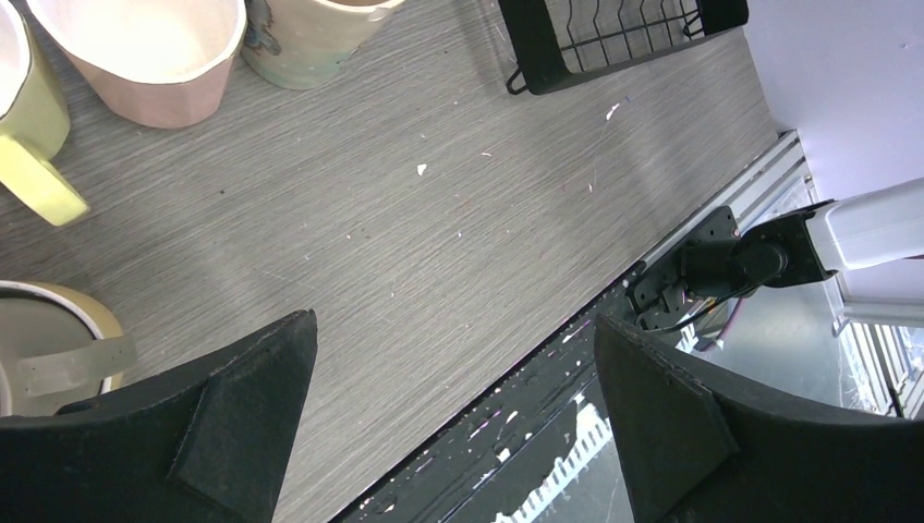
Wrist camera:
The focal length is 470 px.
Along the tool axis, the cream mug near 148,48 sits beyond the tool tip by 7.8 in.
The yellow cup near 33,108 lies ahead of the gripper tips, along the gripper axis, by 3.7 in.
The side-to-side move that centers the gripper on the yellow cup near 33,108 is 7.0 in to the left.
